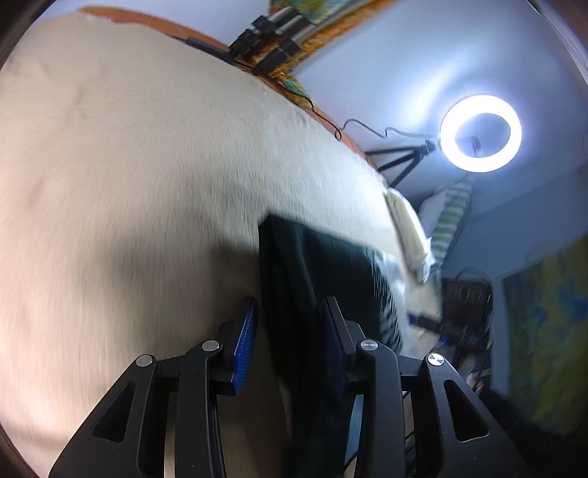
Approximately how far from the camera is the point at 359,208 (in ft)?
1.00

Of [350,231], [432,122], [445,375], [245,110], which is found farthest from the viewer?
[432,122]

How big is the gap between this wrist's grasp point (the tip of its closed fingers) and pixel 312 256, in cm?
3.2

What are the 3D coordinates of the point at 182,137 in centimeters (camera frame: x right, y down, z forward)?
(-6.7, -6.8, 11.6)

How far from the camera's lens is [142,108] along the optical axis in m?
0.10

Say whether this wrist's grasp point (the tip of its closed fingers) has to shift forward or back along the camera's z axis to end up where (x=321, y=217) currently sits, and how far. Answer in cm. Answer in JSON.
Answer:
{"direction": "forward", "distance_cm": 7.7}

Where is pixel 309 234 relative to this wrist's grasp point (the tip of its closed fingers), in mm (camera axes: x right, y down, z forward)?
(12, -42, 8)

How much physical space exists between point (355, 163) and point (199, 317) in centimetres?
40.5

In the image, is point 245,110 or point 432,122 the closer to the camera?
point 245,110

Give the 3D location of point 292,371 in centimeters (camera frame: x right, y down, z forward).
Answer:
(0.1, 6.7, 10.9)

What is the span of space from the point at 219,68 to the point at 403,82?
377 mm

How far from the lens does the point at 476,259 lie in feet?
4.16

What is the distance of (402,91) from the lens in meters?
0.35

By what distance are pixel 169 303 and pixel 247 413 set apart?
0.214 feet

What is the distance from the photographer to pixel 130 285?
72 mm

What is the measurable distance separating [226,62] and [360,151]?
40.7 cm

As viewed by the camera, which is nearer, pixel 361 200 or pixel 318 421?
pixel 318 421

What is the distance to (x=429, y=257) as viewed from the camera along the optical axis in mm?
532

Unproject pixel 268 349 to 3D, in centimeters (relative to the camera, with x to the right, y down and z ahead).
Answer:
(-1.2, 5.6, 11.3)

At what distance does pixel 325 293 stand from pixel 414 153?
56.6 cm

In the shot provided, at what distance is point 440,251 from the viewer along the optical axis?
2.778 ft

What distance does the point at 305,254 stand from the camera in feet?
0.44

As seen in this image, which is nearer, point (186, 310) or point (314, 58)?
point (186, 310)

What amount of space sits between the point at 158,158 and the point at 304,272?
0.338 ft

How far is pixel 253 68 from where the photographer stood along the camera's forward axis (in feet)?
0.79

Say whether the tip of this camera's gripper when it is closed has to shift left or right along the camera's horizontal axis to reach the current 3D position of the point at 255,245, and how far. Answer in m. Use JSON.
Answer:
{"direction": "left", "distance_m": 0.021}

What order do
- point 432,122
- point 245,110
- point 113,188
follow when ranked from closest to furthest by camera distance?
point 113,188
point 245,110
point 432,122
